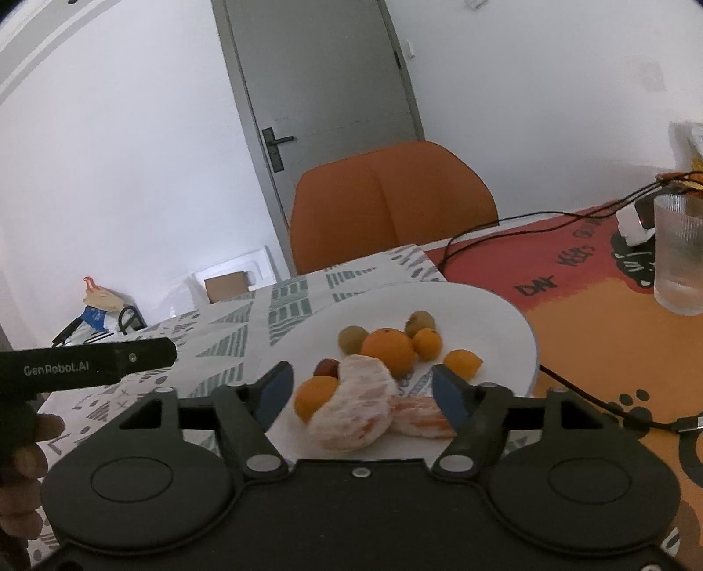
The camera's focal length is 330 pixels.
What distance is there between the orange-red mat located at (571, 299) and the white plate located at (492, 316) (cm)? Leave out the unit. 12
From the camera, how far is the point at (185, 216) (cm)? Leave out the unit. 155
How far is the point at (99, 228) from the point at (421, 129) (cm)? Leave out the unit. 194
